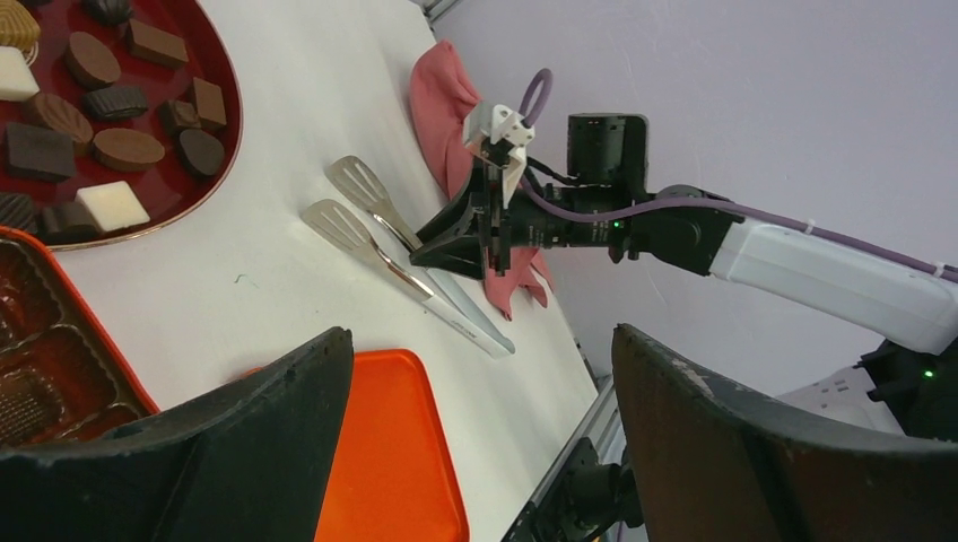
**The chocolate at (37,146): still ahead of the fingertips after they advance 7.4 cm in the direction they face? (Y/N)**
Y

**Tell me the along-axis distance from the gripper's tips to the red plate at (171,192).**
0.169 m

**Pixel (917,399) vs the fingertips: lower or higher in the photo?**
lower

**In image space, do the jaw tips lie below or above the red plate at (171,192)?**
below

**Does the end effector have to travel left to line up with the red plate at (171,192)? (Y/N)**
Y

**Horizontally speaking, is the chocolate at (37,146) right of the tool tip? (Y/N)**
N

